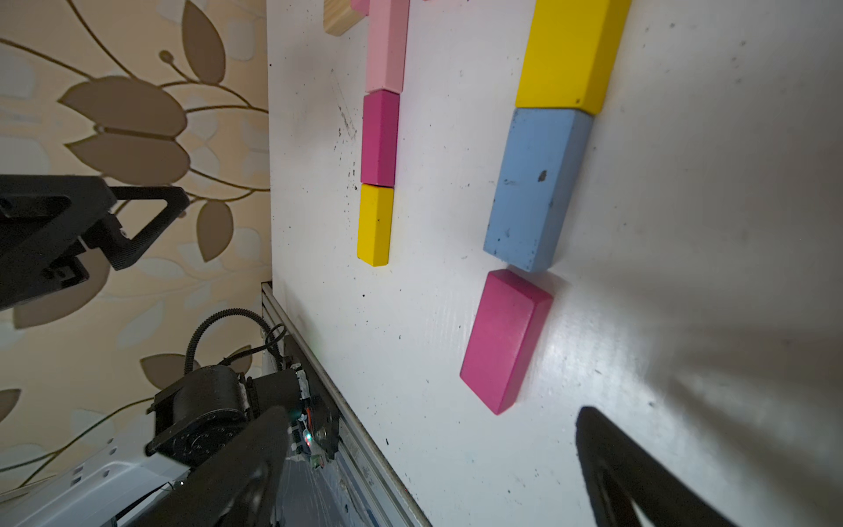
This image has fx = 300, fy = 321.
the magenta block at (x=503, y=339) left/right of gripper	right
end effector to the magenta block at (x=503, y=339) axial	4 cm
